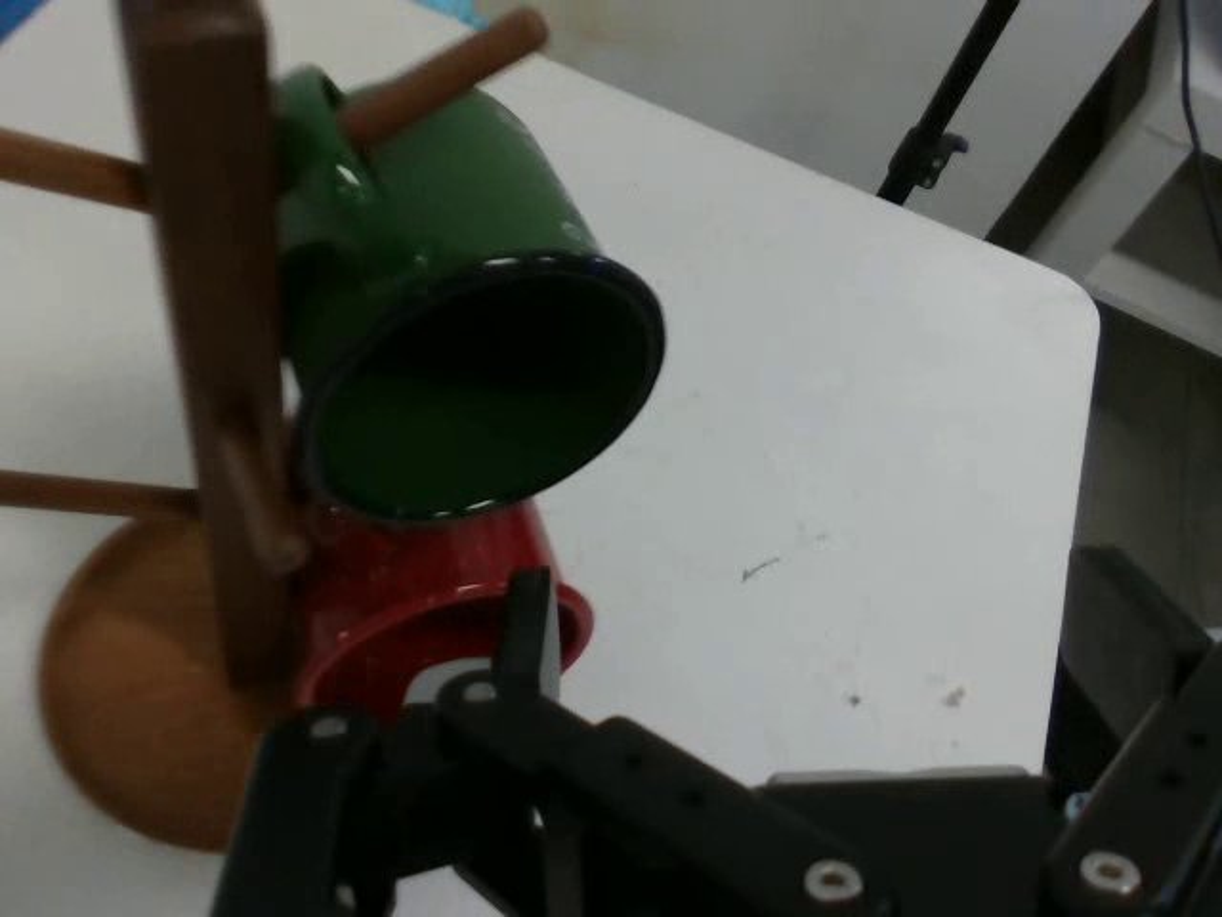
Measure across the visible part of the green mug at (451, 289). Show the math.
Physical span ≈ 7.9 cm
Edge pixels: (284, 299), (641, 279)
Span in pixels = √((641 − 284)² + (299 − 279)²) = 358 px
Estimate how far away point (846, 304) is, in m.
0.628
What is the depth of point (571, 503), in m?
0.521
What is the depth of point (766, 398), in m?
0.580
